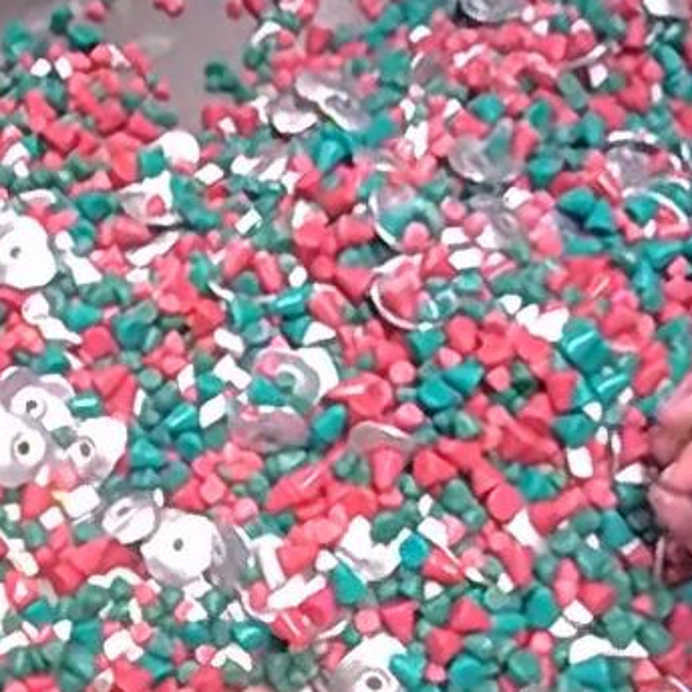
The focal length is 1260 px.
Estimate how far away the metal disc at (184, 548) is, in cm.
56.1
